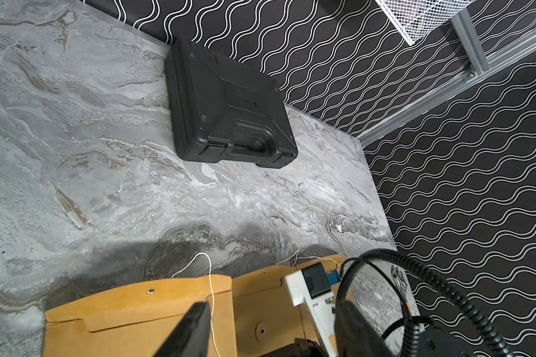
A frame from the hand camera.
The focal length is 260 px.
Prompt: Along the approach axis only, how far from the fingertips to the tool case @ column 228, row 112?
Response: Close to 350 mm.

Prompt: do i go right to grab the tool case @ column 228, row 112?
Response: no

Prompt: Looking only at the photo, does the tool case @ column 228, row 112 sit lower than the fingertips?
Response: No.

